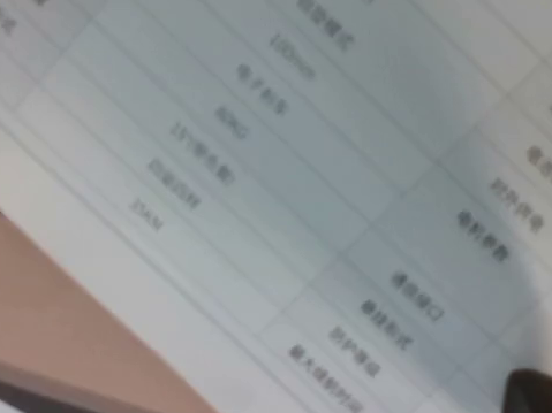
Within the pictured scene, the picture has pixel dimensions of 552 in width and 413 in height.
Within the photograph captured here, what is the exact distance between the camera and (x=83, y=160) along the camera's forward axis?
0.444 ft

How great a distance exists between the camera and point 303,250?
13.1cm

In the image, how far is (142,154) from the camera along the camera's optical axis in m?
0.13

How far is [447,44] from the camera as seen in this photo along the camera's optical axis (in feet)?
0.41

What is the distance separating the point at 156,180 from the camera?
0.13m

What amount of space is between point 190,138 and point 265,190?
0.02 metres

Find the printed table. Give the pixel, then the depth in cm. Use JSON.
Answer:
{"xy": [289, 152], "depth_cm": 13.0}

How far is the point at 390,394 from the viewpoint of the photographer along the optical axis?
5.22 inches

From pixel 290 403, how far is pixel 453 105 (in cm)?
6.5

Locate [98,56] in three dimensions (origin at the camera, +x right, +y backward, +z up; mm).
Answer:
(-34, -133, 29)

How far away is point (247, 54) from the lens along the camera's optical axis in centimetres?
13.0

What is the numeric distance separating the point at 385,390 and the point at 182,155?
6.0 centimetres

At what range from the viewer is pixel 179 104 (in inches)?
5.20

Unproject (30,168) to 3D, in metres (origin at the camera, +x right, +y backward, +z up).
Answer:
(-0.048, -0.137, 0.007)
